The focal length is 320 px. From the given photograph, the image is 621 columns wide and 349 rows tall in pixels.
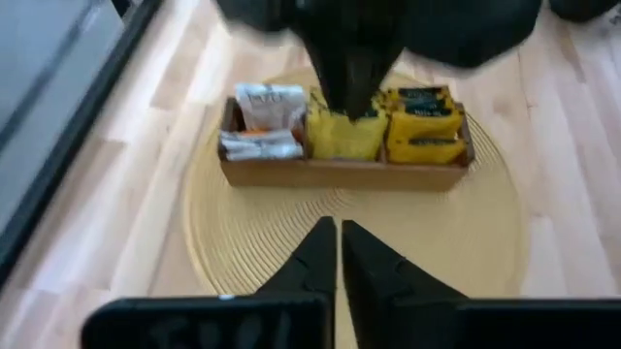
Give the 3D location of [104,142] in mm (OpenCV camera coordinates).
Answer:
(-248, -42, 370)

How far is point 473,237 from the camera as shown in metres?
0.321

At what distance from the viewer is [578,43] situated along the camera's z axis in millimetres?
455

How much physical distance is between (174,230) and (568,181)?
0.437 metres

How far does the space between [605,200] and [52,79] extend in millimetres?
2104

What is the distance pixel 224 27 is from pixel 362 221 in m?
0.350

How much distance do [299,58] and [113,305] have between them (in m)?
0.437

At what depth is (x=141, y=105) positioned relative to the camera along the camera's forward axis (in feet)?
1.297

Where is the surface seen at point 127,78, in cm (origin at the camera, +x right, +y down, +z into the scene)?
(-24.8, -13.3, 41.6)

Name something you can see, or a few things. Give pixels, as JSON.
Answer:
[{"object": "disc", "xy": [337, 238]}]

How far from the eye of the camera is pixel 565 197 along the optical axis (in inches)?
13.57

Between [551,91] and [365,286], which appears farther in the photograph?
[551,91]

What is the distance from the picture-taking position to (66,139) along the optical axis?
357mm

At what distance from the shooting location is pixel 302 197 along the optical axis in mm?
339

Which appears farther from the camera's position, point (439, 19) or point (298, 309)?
point (439, 19)

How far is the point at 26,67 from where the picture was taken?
159.7 cm

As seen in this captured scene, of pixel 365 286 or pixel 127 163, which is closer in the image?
pixel 365 286

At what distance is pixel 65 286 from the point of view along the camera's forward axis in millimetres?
297
